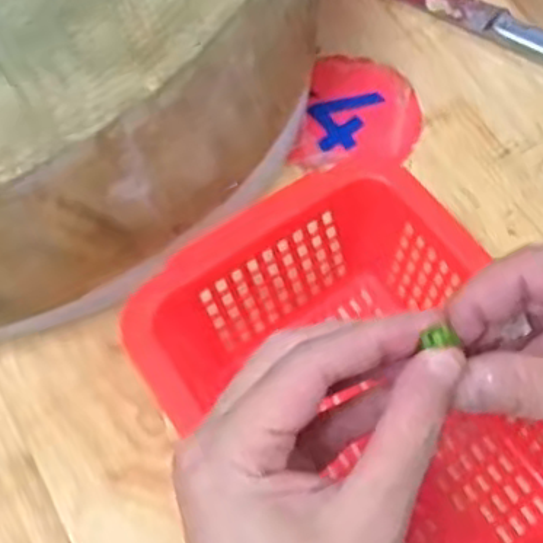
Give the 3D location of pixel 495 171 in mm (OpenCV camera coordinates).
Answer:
(137, -62, 518)

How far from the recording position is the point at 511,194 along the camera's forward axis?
508mm

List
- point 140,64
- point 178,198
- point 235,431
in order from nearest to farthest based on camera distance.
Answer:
point 235,431 → point 140,64 → point 178,198

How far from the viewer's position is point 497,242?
497 mm

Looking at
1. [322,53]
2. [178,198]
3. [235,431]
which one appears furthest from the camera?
[322,53]

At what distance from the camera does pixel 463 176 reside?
0.518 metres

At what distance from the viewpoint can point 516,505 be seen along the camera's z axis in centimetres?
42.7

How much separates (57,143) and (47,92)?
2.4 centimetres

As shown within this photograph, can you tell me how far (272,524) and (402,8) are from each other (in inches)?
16.03

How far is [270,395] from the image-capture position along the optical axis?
0.288 metres

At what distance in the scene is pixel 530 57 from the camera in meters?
0.546

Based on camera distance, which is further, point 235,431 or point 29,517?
point 29,517

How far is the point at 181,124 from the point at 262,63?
64 mm

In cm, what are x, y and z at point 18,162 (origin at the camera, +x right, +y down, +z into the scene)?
(-9.9, -4.4, 36.5)

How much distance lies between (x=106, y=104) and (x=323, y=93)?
212 mm

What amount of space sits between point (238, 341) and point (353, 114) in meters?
0.172

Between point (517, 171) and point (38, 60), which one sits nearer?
point (38, 60)

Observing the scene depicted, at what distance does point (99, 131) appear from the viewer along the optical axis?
37.4cm

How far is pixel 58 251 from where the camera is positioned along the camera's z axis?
418 millimetres

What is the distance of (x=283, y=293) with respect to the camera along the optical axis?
466 mm

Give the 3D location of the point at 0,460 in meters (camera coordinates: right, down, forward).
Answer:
(-0.134, 0.095, 0.471)

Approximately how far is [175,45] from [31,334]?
0.195 m
